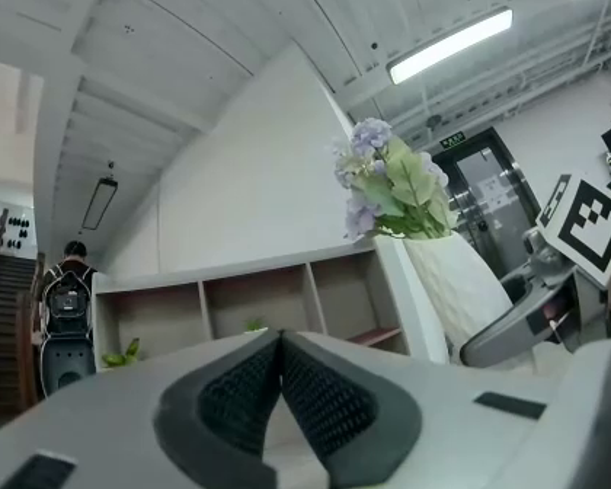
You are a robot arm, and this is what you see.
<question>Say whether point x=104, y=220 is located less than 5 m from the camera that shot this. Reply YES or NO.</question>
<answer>YES</answer>
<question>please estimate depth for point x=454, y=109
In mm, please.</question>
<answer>2390</answer>
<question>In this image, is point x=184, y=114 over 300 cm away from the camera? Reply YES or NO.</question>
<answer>NO</answer>
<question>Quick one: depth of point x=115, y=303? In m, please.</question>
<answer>0.533</answer>
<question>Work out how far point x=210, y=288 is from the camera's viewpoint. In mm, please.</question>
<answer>634</answer>
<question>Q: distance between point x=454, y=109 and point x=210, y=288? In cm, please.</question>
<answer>347.3</answer>
